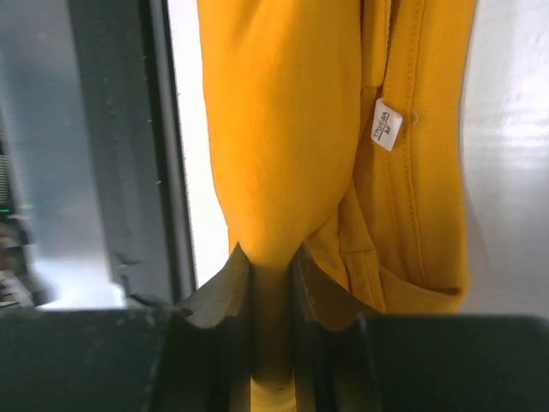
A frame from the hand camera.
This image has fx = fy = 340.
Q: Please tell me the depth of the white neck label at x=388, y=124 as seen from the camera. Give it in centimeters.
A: 12.7 centimeters
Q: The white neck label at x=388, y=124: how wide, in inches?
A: 0.4 inches
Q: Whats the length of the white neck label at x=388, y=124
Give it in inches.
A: 0.6 inches
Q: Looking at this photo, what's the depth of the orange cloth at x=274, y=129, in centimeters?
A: 9.9 centimeters
